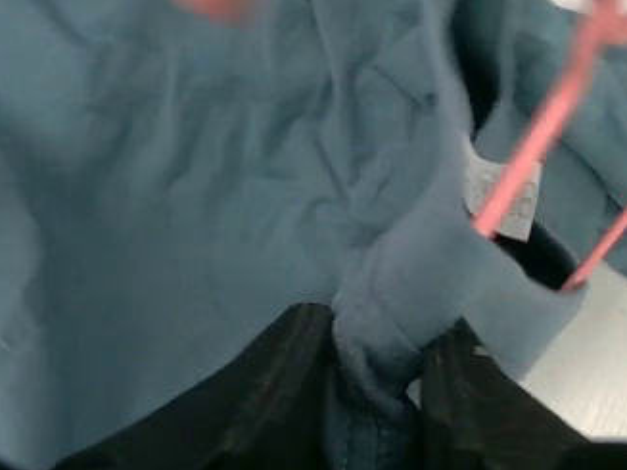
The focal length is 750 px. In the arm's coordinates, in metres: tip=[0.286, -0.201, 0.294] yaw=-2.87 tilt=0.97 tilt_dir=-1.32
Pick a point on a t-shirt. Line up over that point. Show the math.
T-shirt: at (371, 363)
Where the gripper would land: (373, 325)
Gap right in the picture ≈ -0.001 m
Gap up in the picture ≈ -0.006 m
Picture right, in the arm's axes = (cos(yaw), sin(yaw)) = (cos(-2.87), sin(-2.87)) = (-0.963, -0.268)
Picture up, in the arm's axes = (-sin(yaw), cos(yaw)) = (0.268, -0.963)
Move = gap right × picture right + gap up × picture up = -0.001 × (-0.963, -0.268) + (-0.006) × (0.268, -0.963) = (-0.001, 0.006) m
Target = tip + move = (0.286, -0.201) + (-0.001, 0.006) = (0.285, -0.195) m
Distance to move = √((-0.001)² + 0.006²) = 0.006 m
Lined up before moving (within 0.02 m)? 0.006 < 0.02, so yes
